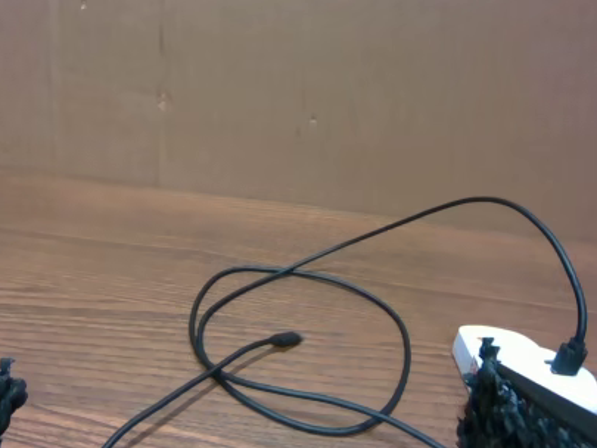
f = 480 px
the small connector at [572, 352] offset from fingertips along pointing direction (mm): 152
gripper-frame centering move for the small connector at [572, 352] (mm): 197 to the right; 124 down
